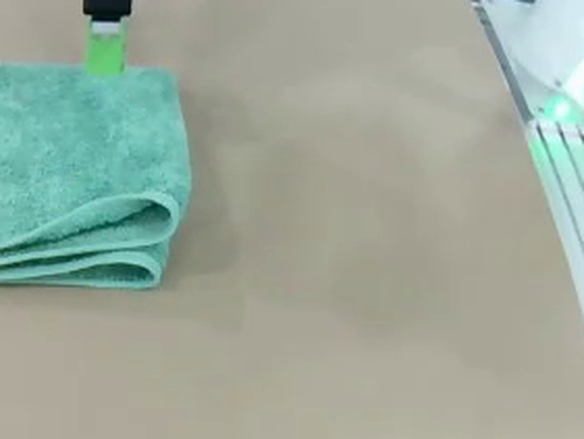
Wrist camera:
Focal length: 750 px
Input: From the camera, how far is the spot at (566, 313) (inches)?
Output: 18.7
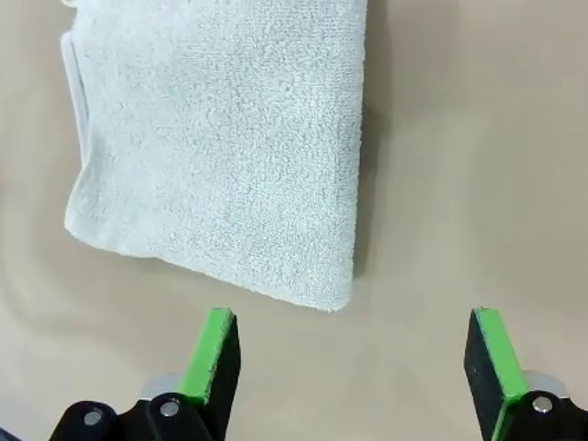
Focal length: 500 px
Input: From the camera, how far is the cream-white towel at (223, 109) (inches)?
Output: 9.4
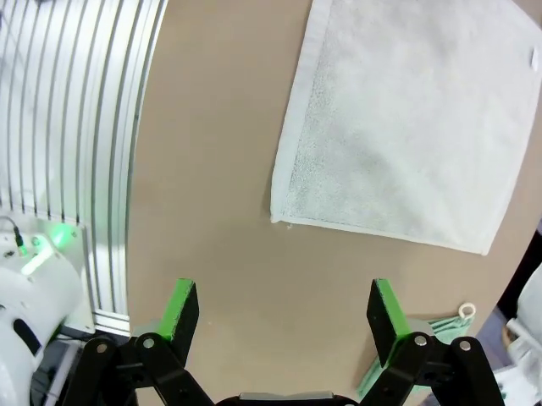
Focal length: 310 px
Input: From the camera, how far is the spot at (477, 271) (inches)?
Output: 15.3
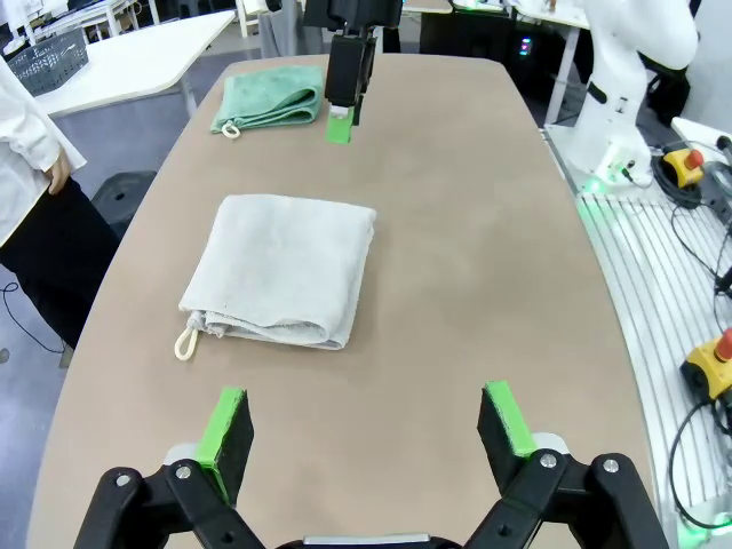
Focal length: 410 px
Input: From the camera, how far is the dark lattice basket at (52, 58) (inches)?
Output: 33.7
